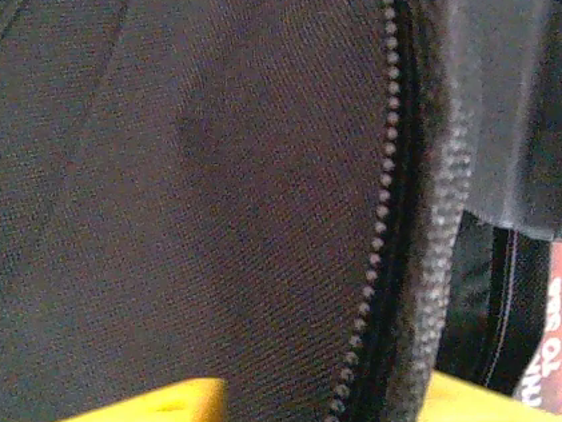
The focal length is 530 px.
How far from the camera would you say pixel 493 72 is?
0.10 metres

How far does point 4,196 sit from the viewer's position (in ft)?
0.68

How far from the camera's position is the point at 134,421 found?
7.8 centimetres

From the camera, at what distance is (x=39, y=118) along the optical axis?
0.21 m

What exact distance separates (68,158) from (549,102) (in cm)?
17.5

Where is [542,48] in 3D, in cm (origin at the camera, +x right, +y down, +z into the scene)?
(4.9, -3.0, 9.6)

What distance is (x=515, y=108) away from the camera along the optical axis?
0.320ft

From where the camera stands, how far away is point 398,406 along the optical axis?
73 mm

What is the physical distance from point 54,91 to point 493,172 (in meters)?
0.18

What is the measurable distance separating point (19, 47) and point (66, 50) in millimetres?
20

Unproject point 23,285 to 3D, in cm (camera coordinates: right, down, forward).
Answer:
(-10.0, 2.9, 20.5)

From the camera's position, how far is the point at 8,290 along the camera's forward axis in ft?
0.67

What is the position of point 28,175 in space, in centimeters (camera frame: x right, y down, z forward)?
(-10.0, -1.4, 20.9)

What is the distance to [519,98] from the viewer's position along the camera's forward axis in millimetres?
97

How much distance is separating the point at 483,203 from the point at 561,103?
24mm

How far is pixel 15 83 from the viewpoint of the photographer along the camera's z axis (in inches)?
8.34
